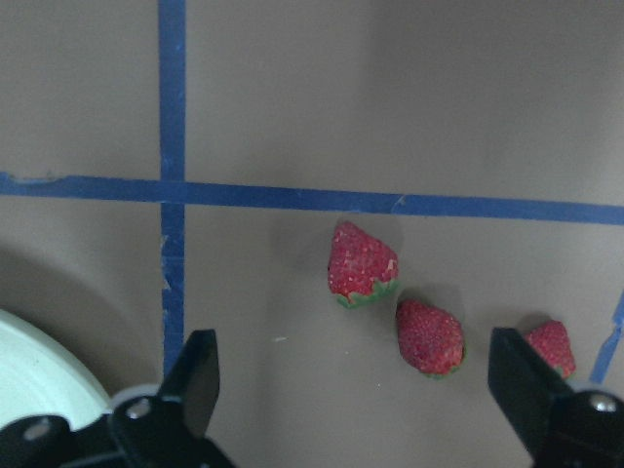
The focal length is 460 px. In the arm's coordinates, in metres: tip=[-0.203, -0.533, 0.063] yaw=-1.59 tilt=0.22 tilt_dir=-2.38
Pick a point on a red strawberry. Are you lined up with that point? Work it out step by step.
Red strawberry: at (363, 268)
Where the gripper would land: (335, 295)
Error right in the picture ≈ 0.011 m
Error up in the picture ≈ 0.012 m
Picture right, in the arm's axes = (cos(yaw), sin(yaw)) = (cos(-1.59), sin(-1.59)) = (-0.019, -1.000)
Picture up, in the arm's axes = (-sin(yaw), cos(yaw)) = (1.000, -0.019)
Move = error right × picture right + error up × picture up = 0.011 × (-0.019, -1.000) + 0.012 × (1.000, -0.019) = (0.012, -0.011) m
Goal = tip + move = (-0.203, -0.533) + (0.012, -0.011) = (-0.191, -0.544) m
Distance to move = √(0.012² + (-0.011)²) = 0.016 m
Lined up (within 0.02 m)? 0.016 < 0.02, so yes
